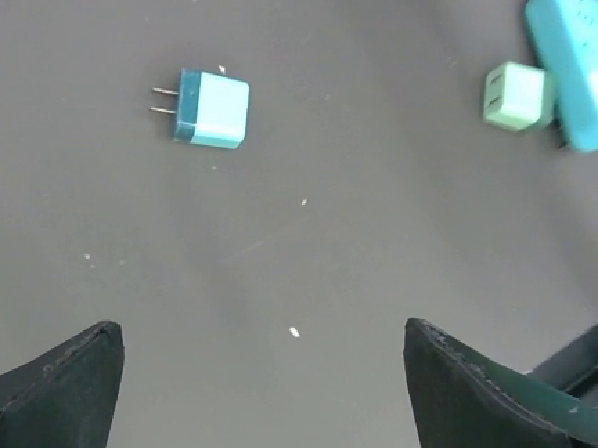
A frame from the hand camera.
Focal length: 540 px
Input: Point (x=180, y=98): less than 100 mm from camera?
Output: No.
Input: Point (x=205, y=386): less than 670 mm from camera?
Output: Yes.
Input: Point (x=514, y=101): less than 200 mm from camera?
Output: No.
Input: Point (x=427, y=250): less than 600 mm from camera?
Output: Yes.
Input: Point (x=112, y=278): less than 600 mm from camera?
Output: Yes.
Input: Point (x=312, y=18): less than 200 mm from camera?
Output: No.
